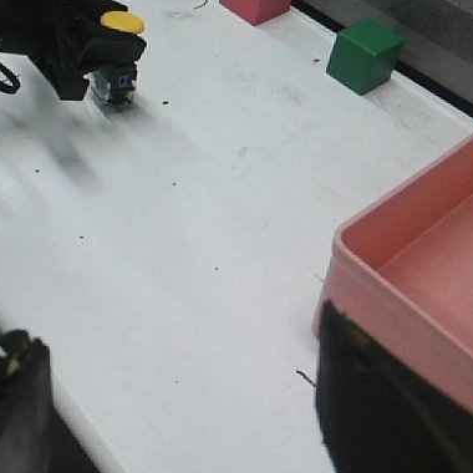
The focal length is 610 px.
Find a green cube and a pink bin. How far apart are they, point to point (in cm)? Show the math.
Green cube: at (366, 49), depth: about 59.5 cm
Pink bin: at (449, 271), depth: about 48.0 cm
Offset across the image: about 20.4 cm
Depth offset = 59.5 - 48.0 = 11.5 cm
Total distance = sqrt(offset across the image^2 + depth offset^2) = sqrt(20.4^2 + 11.5^2) = 23.4 cm
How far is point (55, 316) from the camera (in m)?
0.435
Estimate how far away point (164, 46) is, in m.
0.657
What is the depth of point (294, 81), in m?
0.633
